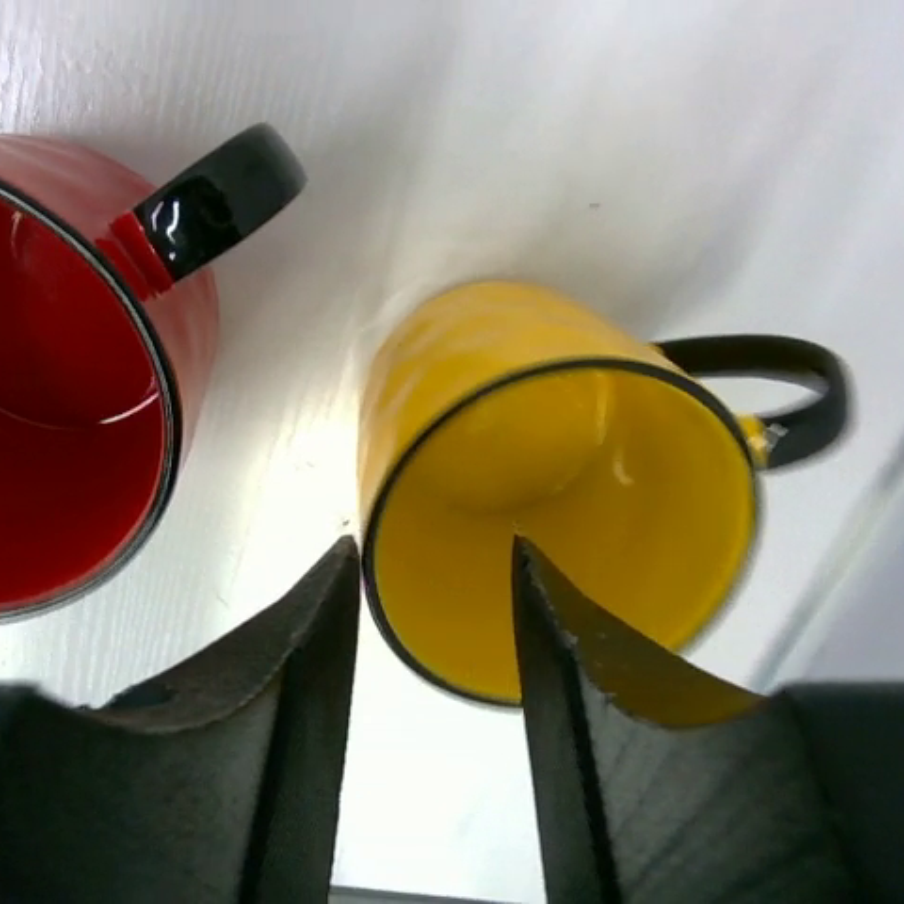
- lateral move to align with the red mug at (29, 302): left by 0.11 m
- TCP to the red mug at (29, 302) along tool axis: 0.08 m
